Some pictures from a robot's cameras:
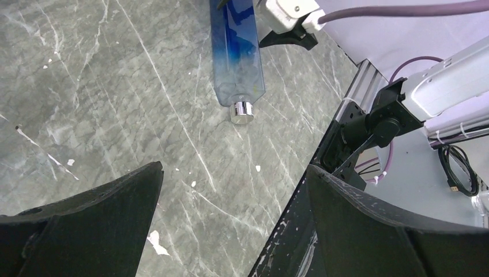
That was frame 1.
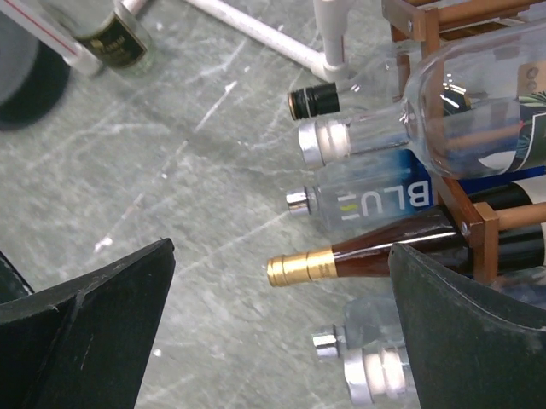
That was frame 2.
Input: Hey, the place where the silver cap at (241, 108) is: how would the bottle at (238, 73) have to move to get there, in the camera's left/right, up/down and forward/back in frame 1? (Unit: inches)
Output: Right by 0 inches, then down by 2 inches, then back by 1 inch
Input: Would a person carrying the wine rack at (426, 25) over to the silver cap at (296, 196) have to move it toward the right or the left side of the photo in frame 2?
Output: Left
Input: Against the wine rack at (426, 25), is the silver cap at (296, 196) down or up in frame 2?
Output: Down
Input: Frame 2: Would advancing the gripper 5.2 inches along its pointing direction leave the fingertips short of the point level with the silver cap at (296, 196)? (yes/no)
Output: Yes
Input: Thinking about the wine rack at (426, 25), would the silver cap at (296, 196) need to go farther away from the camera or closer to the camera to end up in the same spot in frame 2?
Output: Closer
